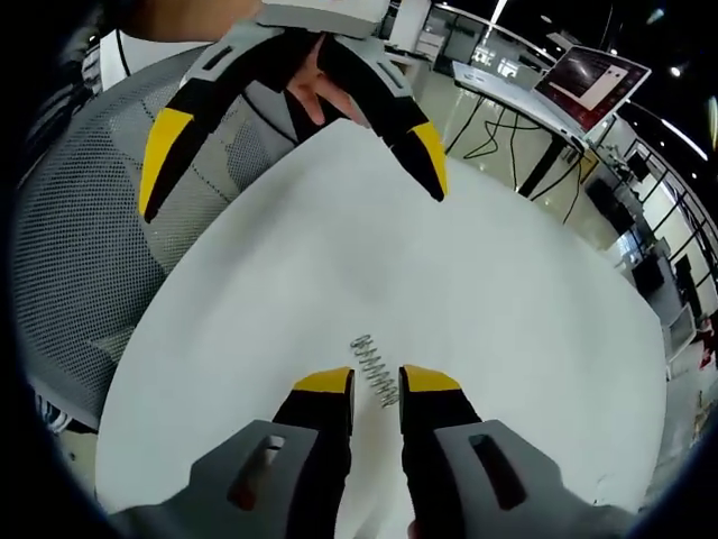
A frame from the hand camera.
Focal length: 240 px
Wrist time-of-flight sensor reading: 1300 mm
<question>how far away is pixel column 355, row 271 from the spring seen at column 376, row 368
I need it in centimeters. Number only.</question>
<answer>8.0</answer>
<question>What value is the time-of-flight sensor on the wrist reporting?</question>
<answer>1300 mm</answer>
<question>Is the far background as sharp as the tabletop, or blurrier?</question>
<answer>Somewhat blurrier</answer>
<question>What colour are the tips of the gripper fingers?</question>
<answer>The tips are yellow on black fingers.</answer>
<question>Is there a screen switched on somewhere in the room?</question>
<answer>Yes, it's lit up</answer>
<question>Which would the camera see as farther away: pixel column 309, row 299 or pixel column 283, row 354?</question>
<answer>pixel column 309, row 299</answer>
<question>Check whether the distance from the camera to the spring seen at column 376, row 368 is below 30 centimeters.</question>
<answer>yep</answer>
